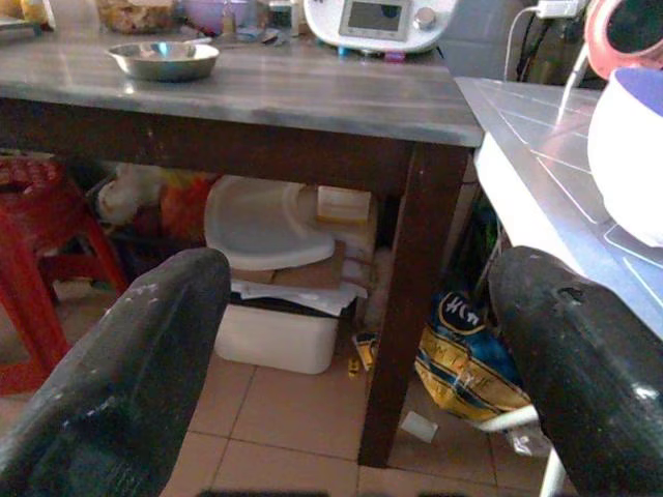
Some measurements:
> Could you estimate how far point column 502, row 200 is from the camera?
Point column 502, row 200 is at a depth of 337 millimeters.
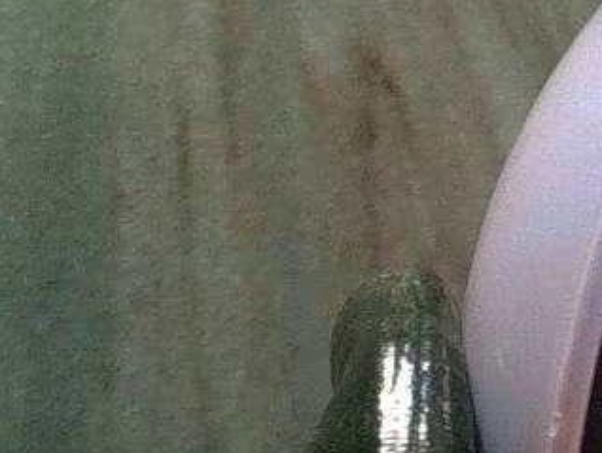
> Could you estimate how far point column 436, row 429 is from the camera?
Point column 436, row 429 is at a depth of 64 millimeters.
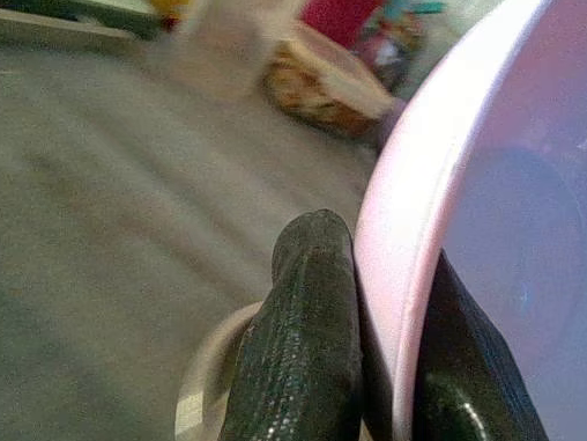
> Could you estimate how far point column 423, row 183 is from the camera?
Point column 423, row 183 is at a depth of 62 millimeters.
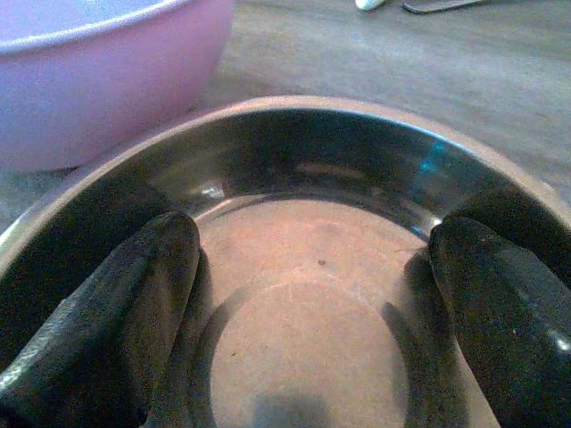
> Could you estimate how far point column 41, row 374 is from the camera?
Point column 41, row 374 is at a depth of 50 millimeters.
